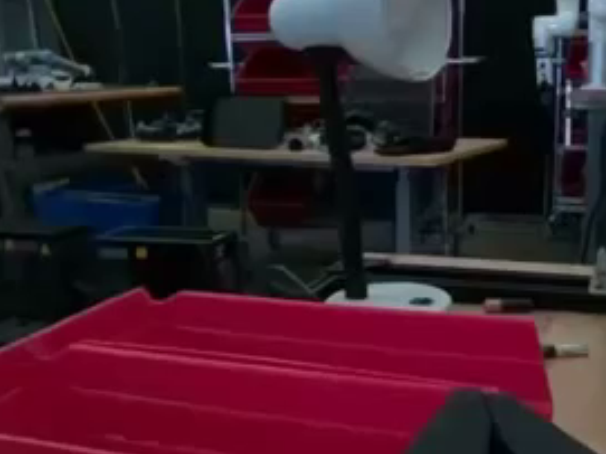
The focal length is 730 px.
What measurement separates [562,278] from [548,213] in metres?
3.069

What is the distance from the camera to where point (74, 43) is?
4476 millimetres

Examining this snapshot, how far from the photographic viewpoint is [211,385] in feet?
1.300

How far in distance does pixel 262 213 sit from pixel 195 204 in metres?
0.391

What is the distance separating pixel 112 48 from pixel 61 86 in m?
0.558

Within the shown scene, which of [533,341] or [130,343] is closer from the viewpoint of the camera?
[533,341]

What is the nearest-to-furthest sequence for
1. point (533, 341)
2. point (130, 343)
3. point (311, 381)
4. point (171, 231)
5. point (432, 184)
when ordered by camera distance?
point (311, 381) < point (533, 341) < point (130, 343) < point (171, 231) < point (432, 184)

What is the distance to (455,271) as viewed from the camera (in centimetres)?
82.2

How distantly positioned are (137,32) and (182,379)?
13.476 feet

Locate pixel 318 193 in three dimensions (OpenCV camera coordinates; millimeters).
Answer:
(89, -160, 3650)

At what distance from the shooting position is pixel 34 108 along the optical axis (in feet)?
12.162

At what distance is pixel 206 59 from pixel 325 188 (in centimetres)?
104.4

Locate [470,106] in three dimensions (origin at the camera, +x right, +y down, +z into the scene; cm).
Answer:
(84.3, -60.2, 360.7)

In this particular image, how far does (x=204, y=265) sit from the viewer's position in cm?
253.1

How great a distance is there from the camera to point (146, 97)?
378.7 centimetres

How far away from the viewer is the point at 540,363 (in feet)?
1.333

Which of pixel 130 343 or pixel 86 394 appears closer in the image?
pixel 86 394

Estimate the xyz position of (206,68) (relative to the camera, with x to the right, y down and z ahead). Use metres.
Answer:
(-0.484, -0.824, 4.019)

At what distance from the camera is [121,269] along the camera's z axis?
2.705 meters

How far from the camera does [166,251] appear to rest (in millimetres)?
2578

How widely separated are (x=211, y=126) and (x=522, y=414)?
10.602ft

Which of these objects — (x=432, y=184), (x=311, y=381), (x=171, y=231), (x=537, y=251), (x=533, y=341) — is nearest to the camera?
(x=311, y=381)

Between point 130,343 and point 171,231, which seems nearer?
point 130,343
